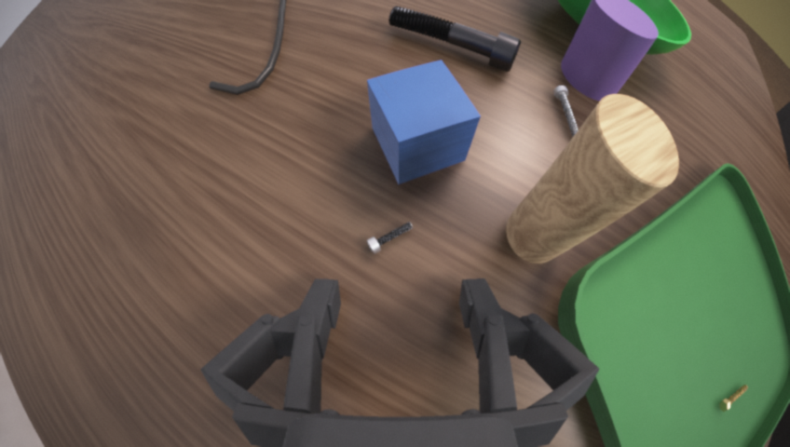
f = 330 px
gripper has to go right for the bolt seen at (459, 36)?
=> Yep.
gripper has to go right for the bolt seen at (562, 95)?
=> Yep.
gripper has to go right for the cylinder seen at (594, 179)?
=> Yep.
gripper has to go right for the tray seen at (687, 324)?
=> Yep.
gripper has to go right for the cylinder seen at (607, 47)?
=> Yep.
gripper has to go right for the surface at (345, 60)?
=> Nope.
